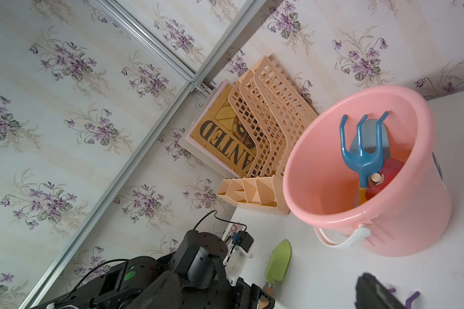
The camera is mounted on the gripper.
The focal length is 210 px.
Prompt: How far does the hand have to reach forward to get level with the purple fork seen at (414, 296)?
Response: Roughly 12.4 cm.

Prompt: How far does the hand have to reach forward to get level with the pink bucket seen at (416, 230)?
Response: Roughly 15.4 cm.

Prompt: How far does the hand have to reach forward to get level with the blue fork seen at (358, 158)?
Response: Roughly 26.1 cm.

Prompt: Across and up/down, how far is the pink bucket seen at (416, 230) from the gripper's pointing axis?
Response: Go 20.2 cm to the right and 11.4 cm down.

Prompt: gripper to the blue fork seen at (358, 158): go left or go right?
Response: right

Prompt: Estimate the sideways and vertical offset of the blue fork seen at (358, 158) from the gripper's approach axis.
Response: To line the gripper up with the blue fork seen at (358, 158) in its own frame, it should move 15.9 cm to the right and 6.6 cm down.

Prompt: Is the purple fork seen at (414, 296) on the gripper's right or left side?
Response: That's right.

